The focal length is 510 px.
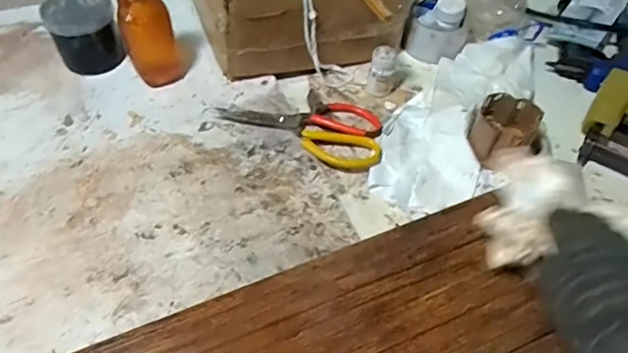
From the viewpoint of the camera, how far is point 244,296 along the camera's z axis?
15.17 inches

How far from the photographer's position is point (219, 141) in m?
0.593

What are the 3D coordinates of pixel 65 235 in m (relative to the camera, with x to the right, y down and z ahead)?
(-0.251, 0.059, 0.511)

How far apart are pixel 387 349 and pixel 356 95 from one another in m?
0.391

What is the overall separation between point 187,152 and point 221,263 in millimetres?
151

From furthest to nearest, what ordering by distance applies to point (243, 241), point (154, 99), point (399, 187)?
1. point (154, 99)
2. point (399, 187)
3. point (243, 241)

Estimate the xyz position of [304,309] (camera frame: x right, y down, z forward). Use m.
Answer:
(-0.007, 0.100, 0.380)

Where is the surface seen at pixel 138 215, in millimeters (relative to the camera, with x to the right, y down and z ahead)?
(-184, 41, 530)

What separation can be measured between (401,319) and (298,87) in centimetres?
38.8

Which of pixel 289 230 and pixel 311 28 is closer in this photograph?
pixel 289 230

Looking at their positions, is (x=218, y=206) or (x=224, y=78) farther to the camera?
(x=224, y=78)

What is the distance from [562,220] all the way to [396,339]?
0.153 meters

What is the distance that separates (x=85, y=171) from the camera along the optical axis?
563 mm

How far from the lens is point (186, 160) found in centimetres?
57.5

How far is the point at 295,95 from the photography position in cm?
67.4

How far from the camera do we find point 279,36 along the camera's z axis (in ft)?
2.024

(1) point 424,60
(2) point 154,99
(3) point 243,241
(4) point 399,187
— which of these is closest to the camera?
(3) point 243,241

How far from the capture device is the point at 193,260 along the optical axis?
0.500 meters

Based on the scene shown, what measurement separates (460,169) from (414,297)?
0.780 feet

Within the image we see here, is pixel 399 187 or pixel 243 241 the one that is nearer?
pixel 243 241

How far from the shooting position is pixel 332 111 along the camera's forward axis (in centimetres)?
64.8

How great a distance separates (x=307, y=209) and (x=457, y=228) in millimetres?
173

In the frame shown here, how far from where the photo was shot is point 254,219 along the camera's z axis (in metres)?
0.530
